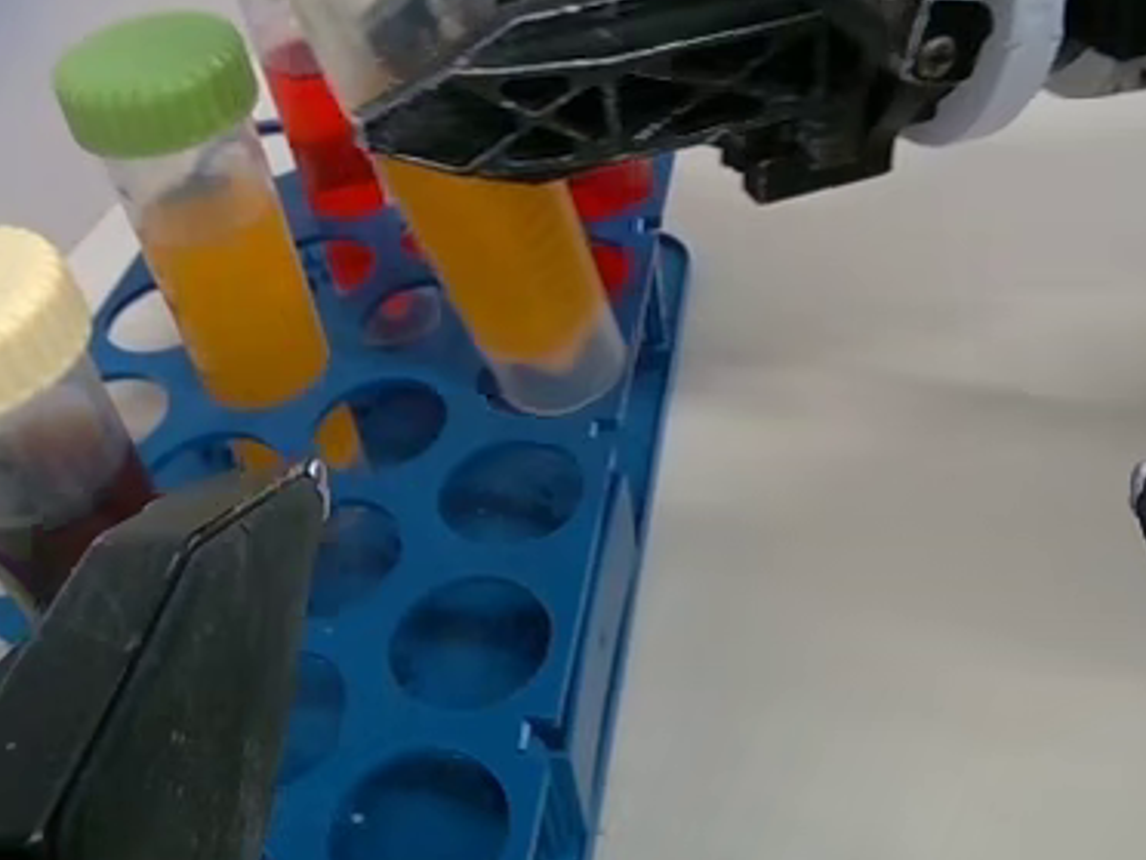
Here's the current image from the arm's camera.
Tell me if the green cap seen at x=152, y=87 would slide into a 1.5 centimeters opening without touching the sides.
no

